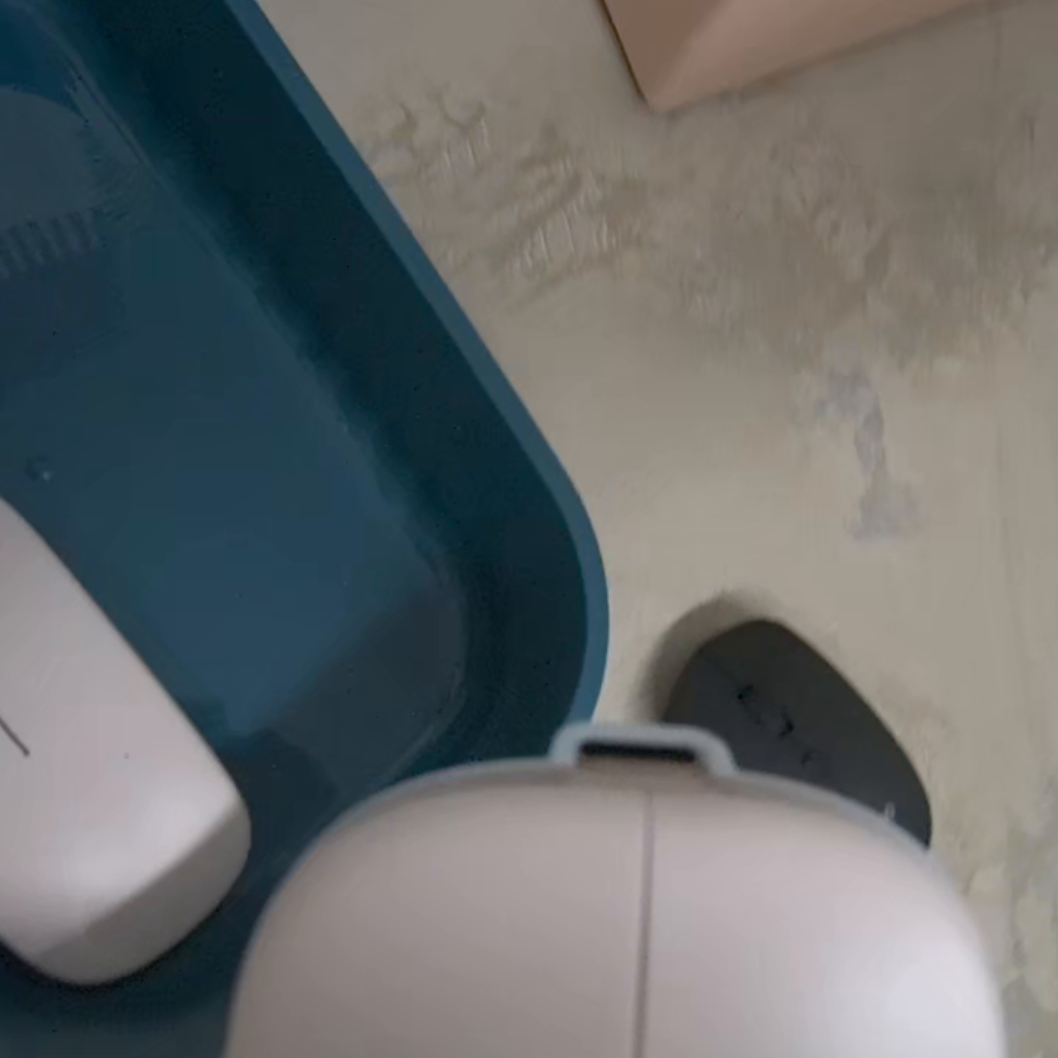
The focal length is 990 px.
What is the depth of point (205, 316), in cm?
24.5
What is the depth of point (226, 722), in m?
0.24
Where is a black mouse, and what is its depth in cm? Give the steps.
Location: (752, 690)
Opposite edges: (693, 653), (928, 805)
Span in pixels = √((928 - 693)² + (805 - 653)²) = 280 px
True span ≈ 8.1 cm
Distance from the camera = focal length · true span / span in pixels = 990 · 8.1 / 280 = 28.6 cm
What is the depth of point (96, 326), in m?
0.24
